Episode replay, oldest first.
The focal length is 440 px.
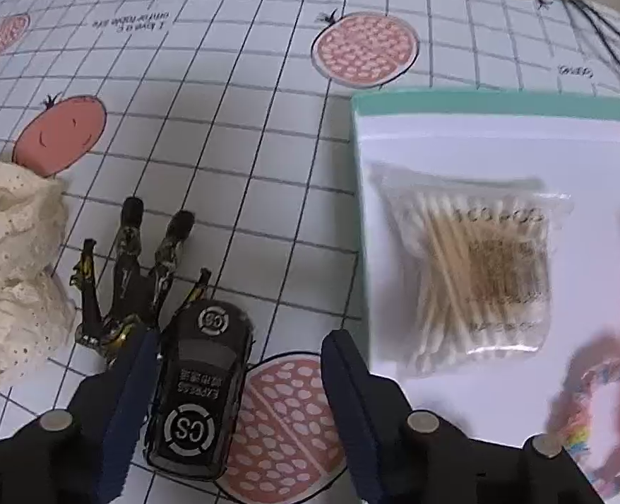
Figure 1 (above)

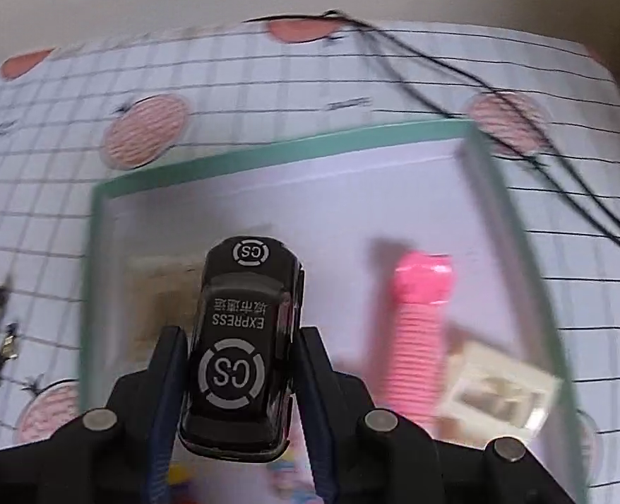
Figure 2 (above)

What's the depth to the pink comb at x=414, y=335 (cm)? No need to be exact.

approx. 19 cm

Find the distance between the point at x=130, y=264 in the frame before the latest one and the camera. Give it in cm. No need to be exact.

approx. 17 cm

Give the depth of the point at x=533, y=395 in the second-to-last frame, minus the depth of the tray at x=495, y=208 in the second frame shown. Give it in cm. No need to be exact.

-7 cm

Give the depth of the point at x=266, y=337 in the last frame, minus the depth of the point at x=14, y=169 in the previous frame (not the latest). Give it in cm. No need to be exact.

-8 cm

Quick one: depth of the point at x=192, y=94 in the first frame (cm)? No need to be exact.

approx. 23 cm

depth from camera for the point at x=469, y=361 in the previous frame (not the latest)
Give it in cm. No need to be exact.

approx. 15 cm

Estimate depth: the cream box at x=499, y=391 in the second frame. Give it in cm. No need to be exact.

approx. 18 cm

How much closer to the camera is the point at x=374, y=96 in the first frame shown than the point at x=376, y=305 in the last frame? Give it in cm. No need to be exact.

3 cm

